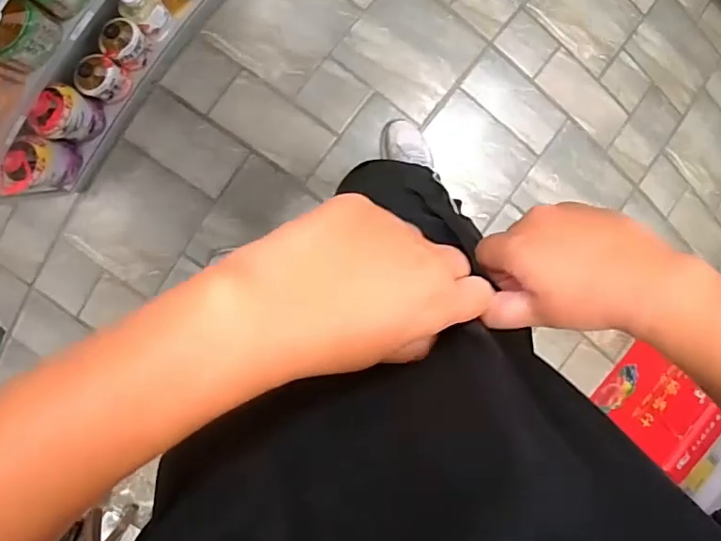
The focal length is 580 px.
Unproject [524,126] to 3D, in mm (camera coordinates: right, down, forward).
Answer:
(435, -399, 1486)

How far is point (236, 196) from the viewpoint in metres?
1.40

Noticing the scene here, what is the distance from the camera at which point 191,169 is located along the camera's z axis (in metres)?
1.35

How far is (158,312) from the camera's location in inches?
9.03

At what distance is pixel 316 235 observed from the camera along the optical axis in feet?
0.87

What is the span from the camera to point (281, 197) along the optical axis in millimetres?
1412

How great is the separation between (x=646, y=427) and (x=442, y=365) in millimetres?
1323

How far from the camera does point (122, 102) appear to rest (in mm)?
1181

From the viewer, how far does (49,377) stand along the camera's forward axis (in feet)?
0.69

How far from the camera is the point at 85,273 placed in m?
1.35

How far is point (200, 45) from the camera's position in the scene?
4.299 feet

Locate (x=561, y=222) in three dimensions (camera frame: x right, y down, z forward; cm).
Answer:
(12.3, -3.2, 34.0)

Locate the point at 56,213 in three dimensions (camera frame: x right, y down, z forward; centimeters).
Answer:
(-75.6, -16.3, 129.2)
